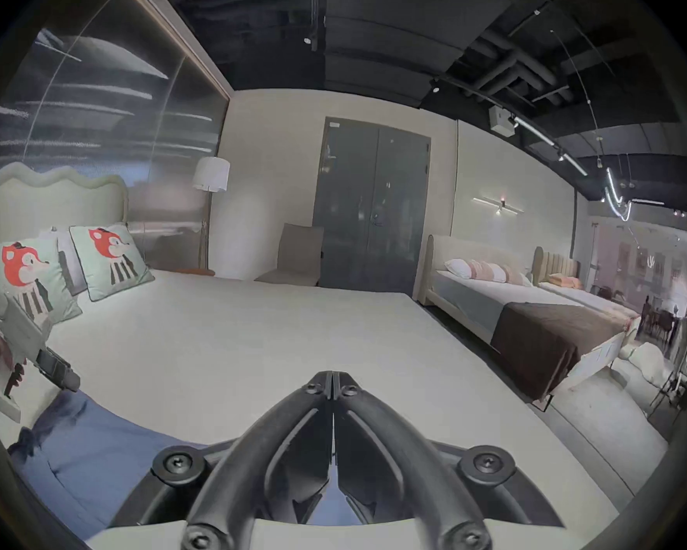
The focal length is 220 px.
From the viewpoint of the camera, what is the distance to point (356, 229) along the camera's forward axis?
272.9 cm

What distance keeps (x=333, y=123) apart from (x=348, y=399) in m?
3.070

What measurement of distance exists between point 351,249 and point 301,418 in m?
2.733

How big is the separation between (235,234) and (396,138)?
243.1 cm

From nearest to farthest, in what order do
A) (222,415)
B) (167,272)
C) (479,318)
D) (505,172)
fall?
(222,415) → (167,272) → (479,318) → (505,172)

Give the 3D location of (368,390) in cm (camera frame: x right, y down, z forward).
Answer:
(5.5, 25.0, 43.7)

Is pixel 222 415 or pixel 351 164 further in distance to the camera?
pixel 351 164

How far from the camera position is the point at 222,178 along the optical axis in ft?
5.920

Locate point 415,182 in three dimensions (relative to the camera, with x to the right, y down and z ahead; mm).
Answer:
(952, -1229, 2671)

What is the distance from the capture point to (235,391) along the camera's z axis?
14.47 inches

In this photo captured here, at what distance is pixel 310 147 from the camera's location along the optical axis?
2.450 metres

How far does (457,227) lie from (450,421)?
2.992 meters

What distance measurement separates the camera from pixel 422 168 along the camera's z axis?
2.642m

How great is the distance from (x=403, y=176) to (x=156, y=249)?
2911mm

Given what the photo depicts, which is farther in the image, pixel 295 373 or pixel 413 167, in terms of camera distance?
pixel 413 167

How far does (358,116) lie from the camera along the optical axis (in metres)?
2.414

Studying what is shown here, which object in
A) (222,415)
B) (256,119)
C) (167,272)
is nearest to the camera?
(222,415)

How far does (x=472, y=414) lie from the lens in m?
0.357

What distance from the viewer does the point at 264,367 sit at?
18.33 inches

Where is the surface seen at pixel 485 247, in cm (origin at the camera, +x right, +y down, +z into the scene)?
(201.2, -39.1, 271.9)

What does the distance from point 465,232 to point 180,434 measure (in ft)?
11.187

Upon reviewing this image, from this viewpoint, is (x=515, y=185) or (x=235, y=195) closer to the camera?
(x=235, y=195)

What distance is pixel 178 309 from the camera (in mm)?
665
